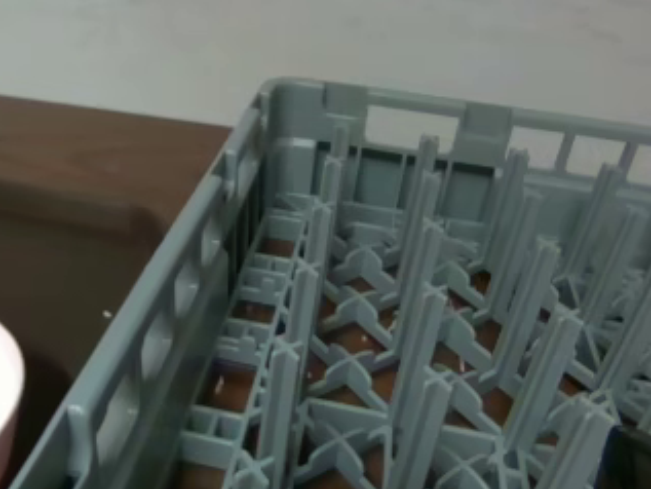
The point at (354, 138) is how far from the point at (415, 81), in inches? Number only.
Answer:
5.7
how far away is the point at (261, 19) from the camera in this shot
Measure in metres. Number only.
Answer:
0.566
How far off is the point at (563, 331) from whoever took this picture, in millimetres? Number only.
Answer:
275
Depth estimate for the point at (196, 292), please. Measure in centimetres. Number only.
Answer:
30.0
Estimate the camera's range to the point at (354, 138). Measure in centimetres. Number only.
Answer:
46.8
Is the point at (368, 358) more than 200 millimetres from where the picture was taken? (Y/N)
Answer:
Y
